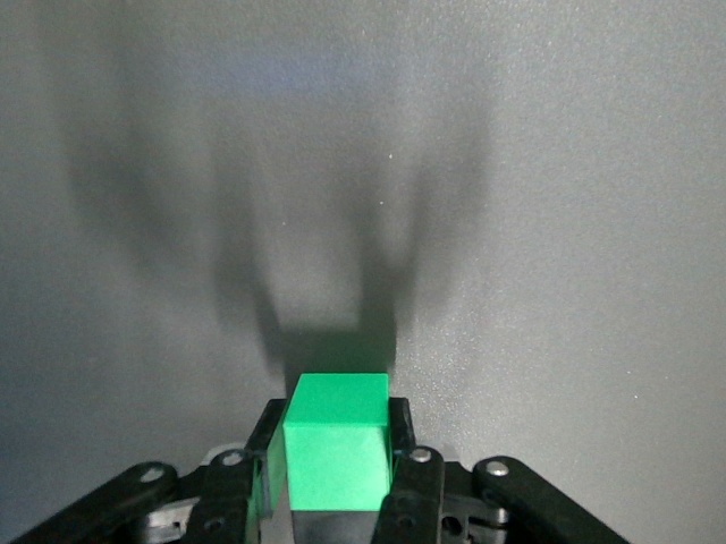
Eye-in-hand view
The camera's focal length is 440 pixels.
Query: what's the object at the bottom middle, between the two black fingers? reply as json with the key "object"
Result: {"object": "green cube"}
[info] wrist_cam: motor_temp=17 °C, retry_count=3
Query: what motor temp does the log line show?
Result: the log shows a motor temp of 17 °C.
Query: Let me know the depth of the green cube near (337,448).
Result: Approximately 14.3 cm.
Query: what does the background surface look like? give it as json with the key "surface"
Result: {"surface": "plain grey, slightly speckled"}
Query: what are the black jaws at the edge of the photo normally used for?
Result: gripping and picking things up
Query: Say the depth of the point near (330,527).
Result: Approximately 19.7 cm.
